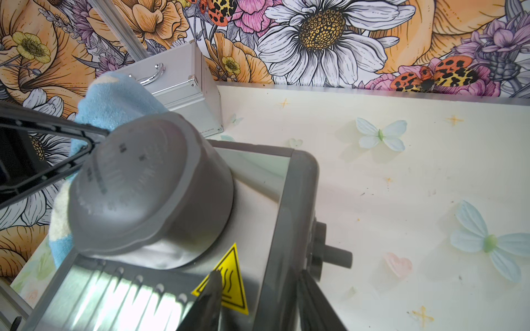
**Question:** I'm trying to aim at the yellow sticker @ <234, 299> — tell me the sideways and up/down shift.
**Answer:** left by 1.3 cm / down by 0.4 cm

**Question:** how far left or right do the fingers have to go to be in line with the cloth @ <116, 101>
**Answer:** left by 12.1 cm

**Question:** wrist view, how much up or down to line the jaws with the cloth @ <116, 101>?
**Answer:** up by 6.9 cm

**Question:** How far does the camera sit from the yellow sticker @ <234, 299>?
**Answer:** 9.1 cm

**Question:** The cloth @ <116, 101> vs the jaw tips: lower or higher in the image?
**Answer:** higher

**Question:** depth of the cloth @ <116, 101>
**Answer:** 15.5 cm

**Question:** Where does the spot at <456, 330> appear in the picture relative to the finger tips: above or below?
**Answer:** below

